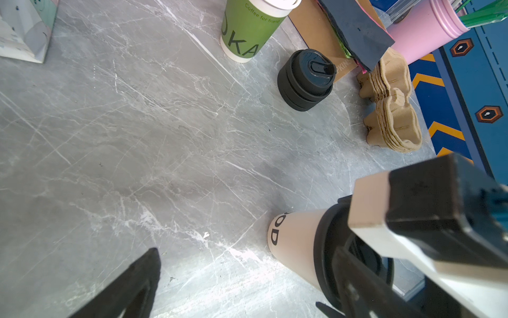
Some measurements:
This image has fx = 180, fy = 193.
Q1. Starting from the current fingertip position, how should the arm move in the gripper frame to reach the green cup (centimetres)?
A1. right: 1.0 centimeters, up: 13.0 centimeters, forward: 20.3 centimeters

